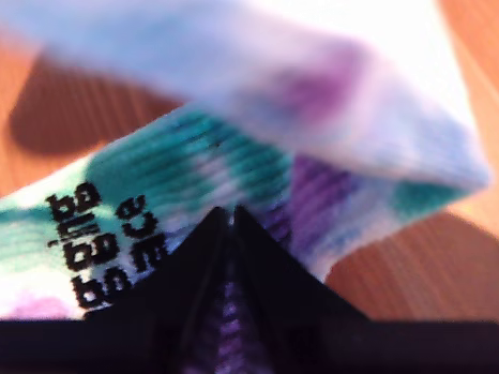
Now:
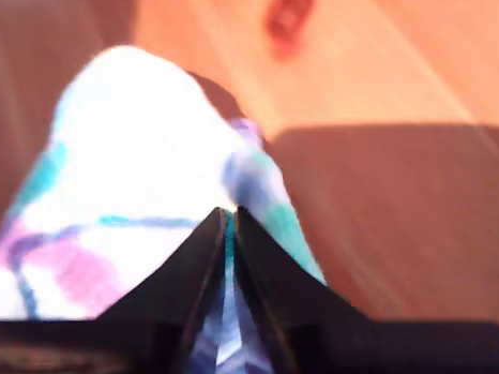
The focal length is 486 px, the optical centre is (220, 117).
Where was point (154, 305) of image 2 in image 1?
on the gripper
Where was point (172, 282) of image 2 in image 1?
on the gripper
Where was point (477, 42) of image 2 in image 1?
[498, 9]
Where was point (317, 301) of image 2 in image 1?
on the gripper
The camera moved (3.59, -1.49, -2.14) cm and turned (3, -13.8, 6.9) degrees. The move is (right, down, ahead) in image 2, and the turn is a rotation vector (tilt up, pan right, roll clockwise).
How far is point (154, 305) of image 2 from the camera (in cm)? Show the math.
In image 1: it moves with the camera, so can't triangulate
Estimated depth ≈ 8.2 cm
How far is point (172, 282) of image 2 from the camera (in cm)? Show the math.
In image 1: it moves with the camera, so can't triangulate
Estimated depth ≈ 9.0 cm
